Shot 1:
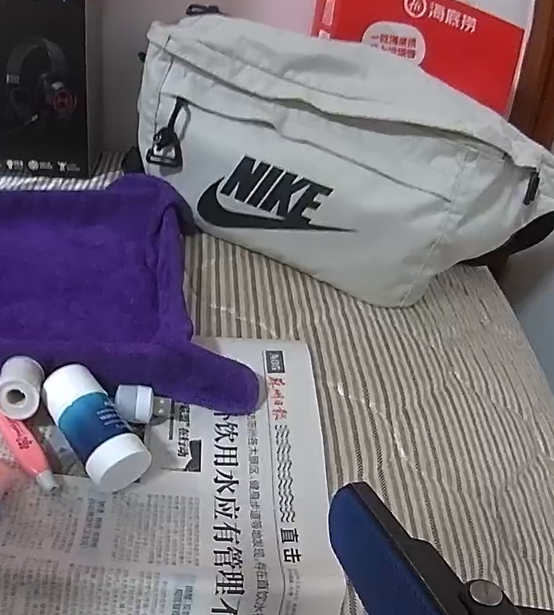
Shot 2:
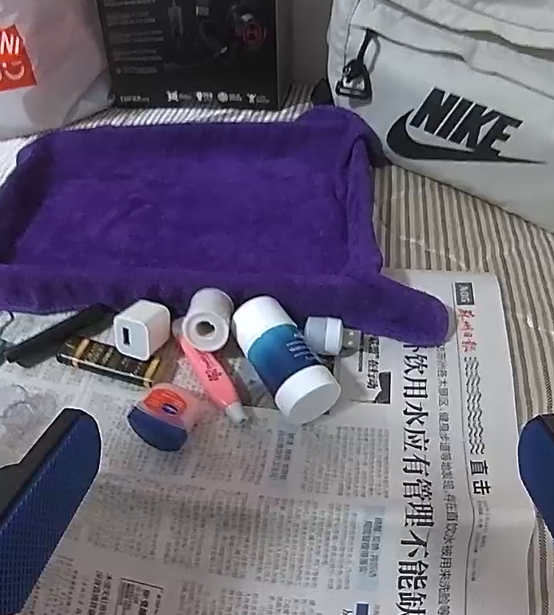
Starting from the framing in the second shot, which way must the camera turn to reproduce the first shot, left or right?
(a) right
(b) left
a
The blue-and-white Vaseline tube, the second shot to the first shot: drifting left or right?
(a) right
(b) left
b
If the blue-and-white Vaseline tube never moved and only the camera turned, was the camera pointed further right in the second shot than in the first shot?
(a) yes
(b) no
b
